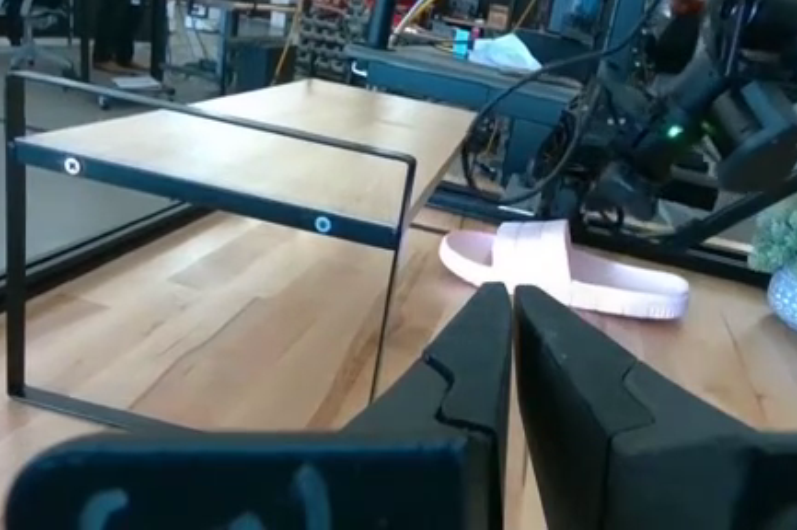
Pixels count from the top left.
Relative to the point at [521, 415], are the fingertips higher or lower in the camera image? higher
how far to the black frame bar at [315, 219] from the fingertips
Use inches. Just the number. 7.8
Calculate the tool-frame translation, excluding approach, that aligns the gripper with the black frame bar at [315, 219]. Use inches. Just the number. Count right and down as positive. -3.1, 2.0
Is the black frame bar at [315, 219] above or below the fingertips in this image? above
